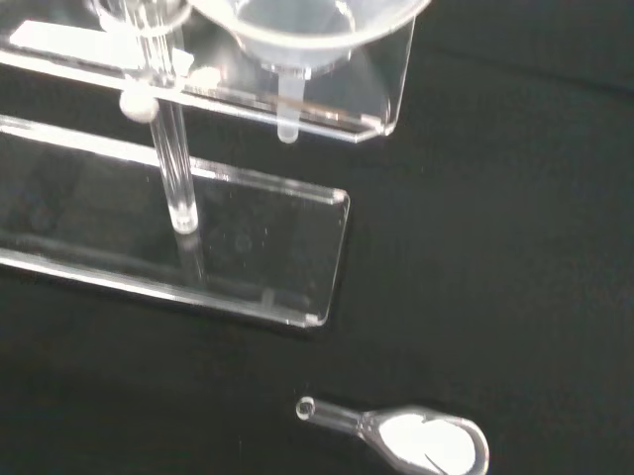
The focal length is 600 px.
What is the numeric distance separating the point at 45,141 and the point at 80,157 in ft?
0.09

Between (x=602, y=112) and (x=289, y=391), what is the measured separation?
327 millimetres

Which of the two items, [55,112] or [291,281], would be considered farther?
[55,112]

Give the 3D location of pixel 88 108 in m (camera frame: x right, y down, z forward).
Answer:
(-0.159, -0.090, 0.420)

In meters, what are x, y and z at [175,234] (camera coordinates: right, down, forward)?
(-0.091, -0.003, 0.382)

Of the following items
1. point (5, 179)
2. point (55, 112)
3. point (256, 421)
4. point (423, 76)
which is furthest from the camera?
point (423, 76)

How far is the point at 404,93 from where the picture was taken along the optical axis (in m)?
0.46

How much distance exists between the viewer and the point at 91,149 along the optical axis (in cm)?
40.4

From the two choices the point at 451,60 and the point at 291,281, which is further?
the point at 451,60

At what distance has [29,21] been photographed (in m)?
0.21

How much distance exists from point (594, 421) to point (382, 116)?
0.26m

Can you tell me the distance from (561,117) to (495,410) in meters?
0.24

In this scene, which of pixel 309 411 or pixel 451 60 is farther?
pixel 451 60

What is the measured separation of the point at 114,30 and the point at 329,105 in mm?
81

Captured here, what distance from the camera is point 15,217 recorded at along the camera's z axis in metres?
0.38

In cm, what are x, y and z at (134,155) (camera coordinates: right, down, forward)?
(-12.4, -5.5, 40.6)

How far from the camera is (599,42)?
0.51m

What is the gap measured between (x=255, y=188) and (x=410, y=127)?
0.13m

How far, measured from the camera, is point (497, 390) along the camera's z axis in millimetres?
363

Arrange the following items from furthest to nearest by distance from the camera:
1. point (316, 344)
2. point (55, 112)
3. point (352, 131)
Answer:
point (55, 112), point (316, 344), point (352, 131)

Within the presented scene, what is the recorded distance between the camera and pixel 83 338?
34.8 centimetres

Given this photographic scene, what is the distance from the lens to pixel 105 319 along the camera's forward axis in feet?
1.16

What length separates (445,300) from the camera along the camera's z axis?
0.39 meters
